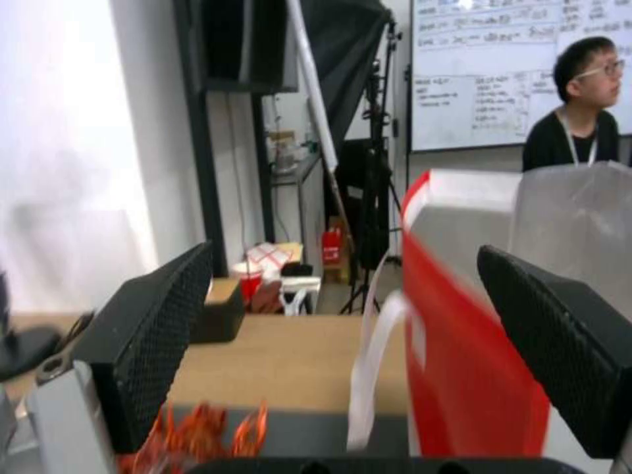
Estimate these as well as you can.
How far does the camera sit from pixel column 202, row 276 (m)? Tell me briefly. About 0.110 m from the camera.
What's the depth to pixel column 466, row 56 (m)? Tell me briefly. 2.147 m from the camera.
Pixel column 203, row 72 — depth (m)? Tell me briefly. It's about 0.681 m away.
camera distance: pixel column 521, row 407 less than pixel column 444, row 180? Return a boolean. True
